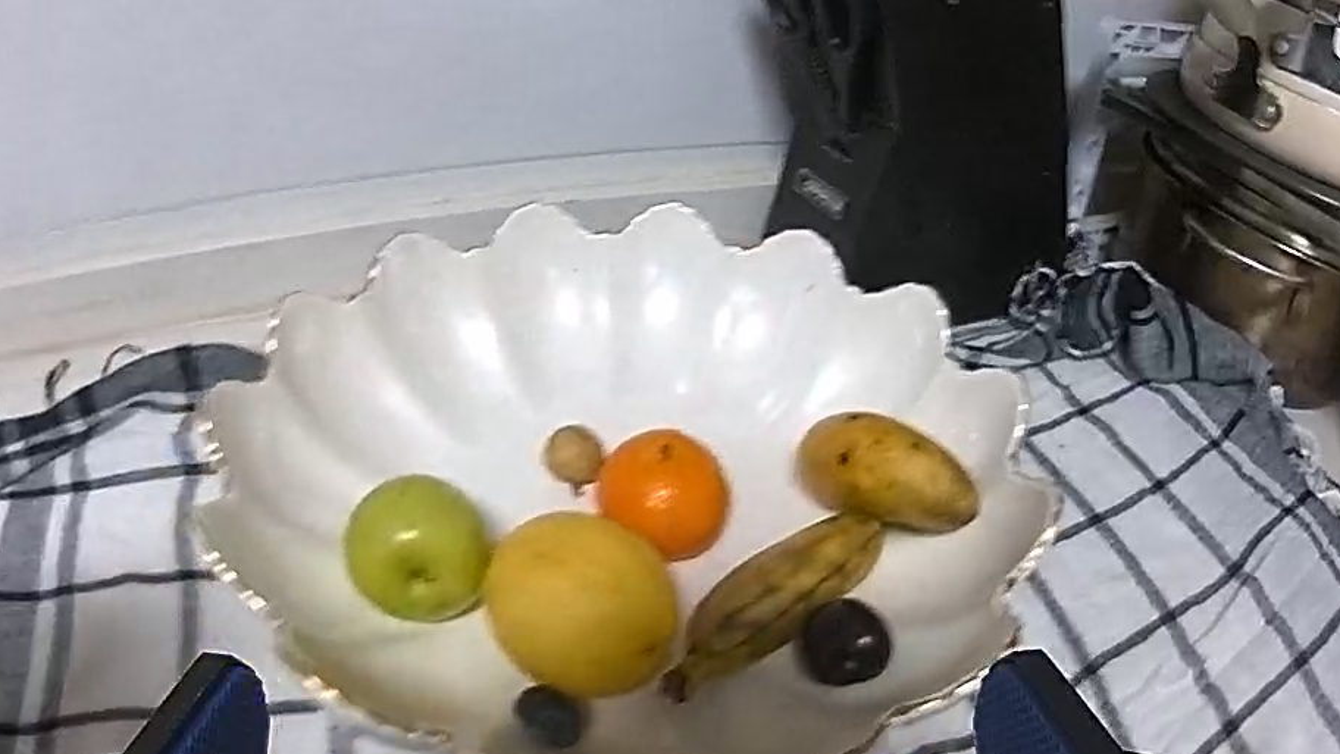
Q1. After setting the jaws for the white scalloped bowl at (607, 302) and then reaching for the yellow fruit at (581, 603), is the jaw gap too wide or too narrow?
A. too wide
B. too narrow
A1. A

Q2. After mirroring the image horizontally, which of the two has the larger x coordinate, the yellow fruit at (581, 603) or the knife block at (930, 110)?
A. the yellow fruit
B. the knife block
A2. A

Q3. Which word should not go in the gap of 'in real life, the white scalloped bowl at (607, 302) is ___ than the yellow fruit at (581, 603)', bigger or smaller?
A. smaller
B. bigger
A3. A

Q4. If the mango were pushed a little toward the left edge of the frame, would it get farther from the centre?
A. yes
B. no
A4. B

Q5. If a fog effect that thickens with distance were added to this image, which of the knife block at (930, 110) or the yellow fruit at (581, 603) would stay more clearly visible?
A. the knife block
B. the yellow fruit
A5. B

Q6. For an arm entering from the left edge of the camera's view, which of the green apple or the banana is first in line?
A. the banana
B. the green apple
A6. B

